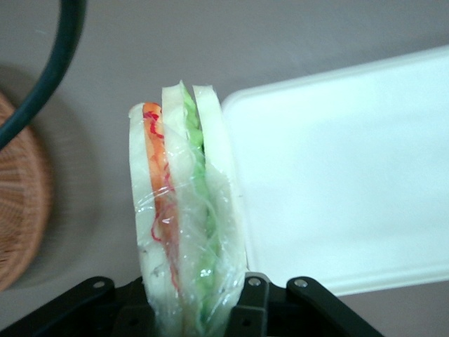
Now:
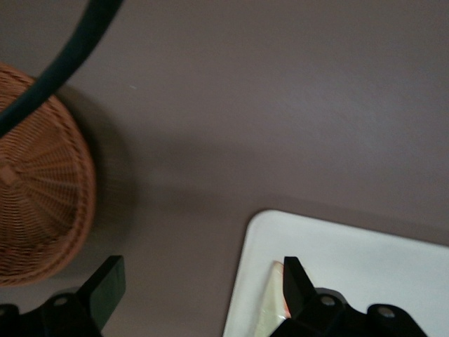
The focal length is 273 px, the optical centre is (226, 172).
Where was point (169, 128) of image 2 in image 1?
[103, 59]
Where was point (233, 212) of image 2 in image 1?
hidden
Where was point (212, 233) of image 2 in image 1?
hidden
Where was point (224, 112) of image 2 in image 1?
[151, 17]
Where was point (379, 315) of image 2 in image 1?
on the gripper
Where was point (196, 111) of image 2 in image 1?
[123, 29]
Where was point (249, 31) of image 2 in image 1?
out of view
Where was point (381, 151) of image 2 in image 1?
out of view
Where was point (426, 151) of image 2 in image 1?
out of view
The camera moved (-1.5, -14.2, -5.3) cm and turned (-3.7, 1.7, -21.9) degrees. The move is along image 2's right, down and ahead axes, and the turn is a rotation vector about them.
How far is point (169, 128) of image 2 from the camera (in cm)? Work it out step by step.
Match in image 1: (103, 59)
Lens distortion: small
Corrected for the turn = (103, 59) rotated by (3.7, -1.7, 21.9) degrees = (146, -5)
Parallax in y = -5 - 128 = -133 px
Pixels from centre = -5 - 172 = -177 px
Depth = (focal length * move down - pixels from centre * move ahead) / parallax = (273 * (-14.2) - (-177) * (-5.3)) / (-133) = (-3876.6 - 938.1) / (-133) = -4814.7 / (-133) = 36.2 cm
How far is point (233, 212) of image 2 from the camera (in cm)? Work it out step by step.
Match in image 1: hidden, so can't triangulate
Estimated depth: about 37.3 cm
